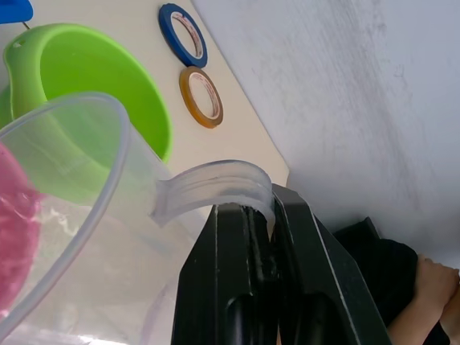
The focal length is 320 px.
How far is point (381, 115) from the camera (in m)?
0.668
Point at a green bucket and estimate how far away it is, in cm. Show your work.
Position in the image: (89, 59)
Opposite edges: (9, 73), (161, 100)
Apparent size = √((161 - 9)² + (100 - 73)²) = 154 px
True size ≈ 11.0 cm
Distance = focal length · true size / apparent size = 320 · 11.0 / 154 = 22.9 cm
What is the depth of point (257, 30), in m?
0.610
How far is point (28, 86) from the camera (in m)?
0.166
